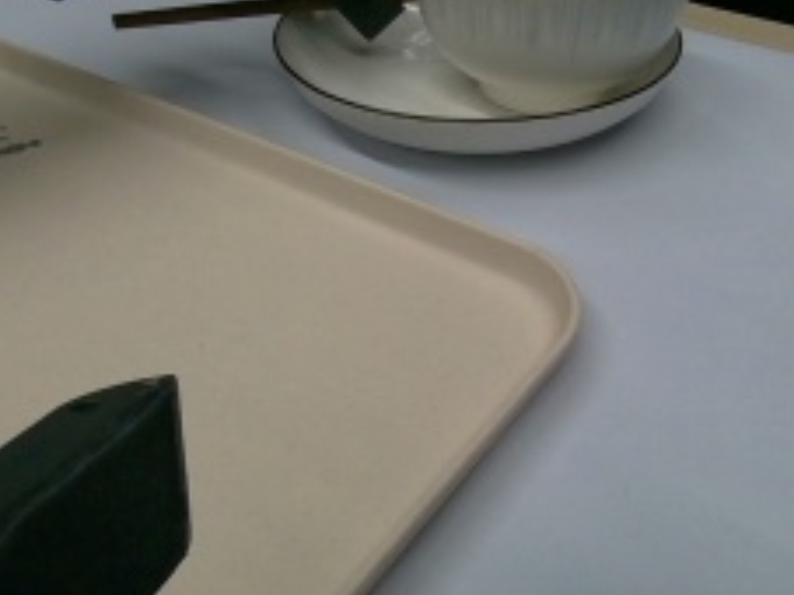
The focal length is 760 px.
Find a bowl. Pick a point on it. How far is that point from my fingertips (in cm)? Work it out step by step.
Where the fingertips would meet: pixel (538, 386), depth ≈ 11.2 cm
Bowl: pixel (554, 19), depth ≈ 27.0 cm
Forward = object depth − fingertip depth = 27.0 − 11.2 = 15.8 cm
Right of the fingertips ≈ 1.8 cm
Down from the fingertips ≈ -12.2 cm
Total distance = √(forward² + right² + down²) = √(15.8² + 1.8² + (-12.2)²) = 20.0 cm
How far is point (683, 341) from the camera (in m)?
0.237
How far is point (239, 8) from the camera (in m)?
0.354
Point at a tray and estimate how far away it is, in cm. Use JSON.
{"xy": [22, 243], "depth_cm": 26.9}
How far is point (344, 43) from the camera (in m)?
0.362
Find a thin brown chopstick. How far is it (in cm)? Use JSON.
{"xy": [302, 1], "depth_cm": 34.5}
